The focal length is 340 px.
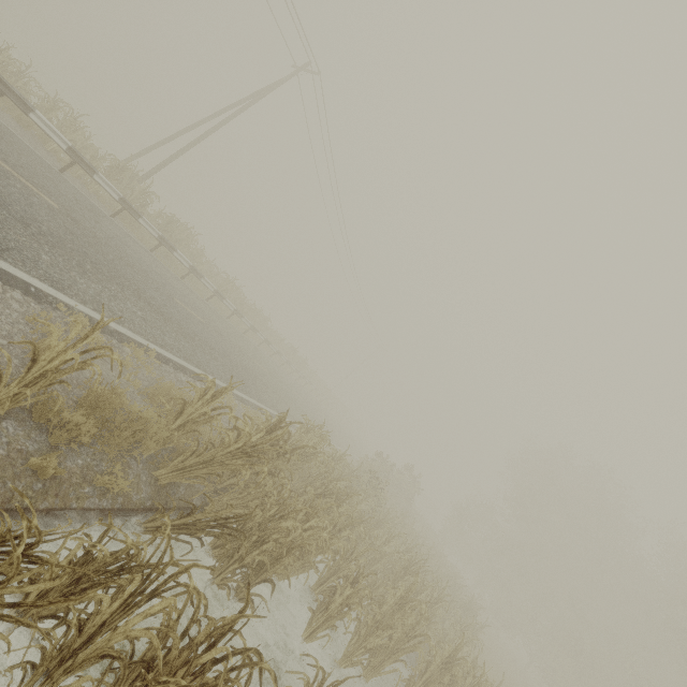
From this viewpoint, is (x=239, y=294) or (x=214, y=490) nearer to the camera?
(x=214, y=490)

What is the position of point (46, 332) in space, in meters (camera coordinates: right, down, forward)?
(-4.28, -0.16, 4.95)

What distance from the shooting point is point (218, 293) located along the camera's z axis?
1762cm

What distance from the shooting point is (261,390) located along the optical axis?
46.4 ft

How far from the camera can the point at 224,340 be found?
14094 mm

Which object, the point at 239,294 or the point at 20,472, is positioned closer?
the point at 20,472

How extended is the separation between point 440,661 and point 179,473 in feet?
22.4

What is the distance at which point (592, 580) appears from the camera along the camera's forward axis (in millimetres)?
25844

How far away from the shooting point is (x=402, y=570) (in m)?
9.38

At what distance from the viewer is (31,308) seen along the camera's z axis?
16.6 feet

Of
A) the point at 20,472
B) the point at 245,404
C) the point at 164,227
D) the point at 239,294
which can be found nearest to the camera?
the point at 20,472

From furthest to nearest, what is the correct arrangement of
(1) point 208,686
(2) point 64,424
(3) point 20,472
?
1. (2) point 64,424
2. (3) point 20,472
3. (1) point 208,686

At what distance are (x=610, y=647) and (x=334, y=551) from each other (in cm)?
2888

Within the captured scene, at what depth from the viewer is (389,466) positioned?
870 inches

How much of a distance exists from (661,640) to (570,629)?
5.09m

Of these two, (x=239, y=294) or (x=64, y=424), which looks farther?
(x=239, y=294)

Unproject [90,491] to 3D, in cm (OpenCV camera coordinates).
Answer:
(-294, 171, 399)

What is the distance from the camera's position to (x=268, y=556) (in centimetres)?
513

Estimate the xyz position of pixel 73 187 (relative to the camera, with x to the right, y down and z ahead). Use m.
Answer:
(-8.19, -4.74, 10.42)

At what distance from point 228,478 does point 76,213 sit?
7.83m
